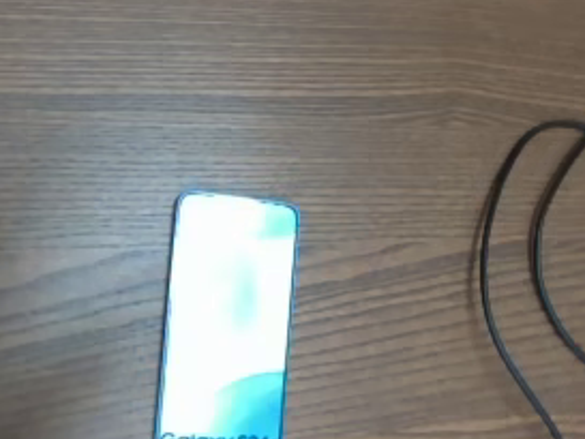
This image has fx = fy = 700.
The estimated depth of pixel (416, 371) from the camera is 0.457 metres.
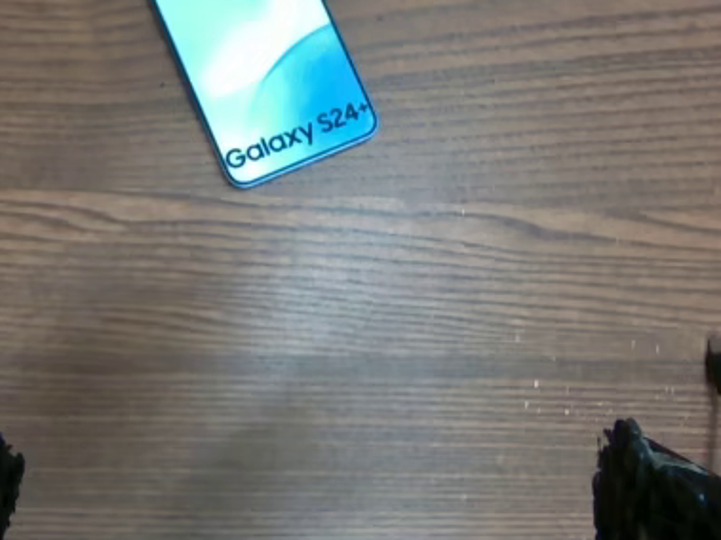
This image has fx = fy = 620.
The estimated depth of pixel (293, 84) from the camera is 0.279 metres.
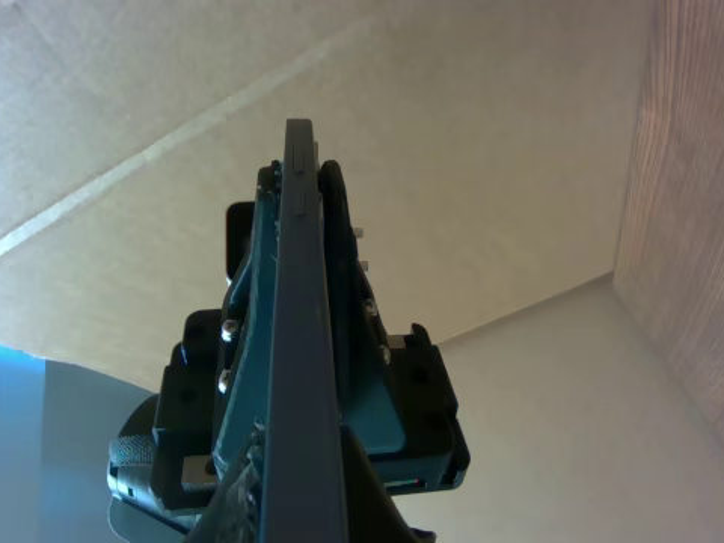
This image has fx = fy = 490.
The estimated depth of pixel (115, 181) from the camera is 0.414 metres.
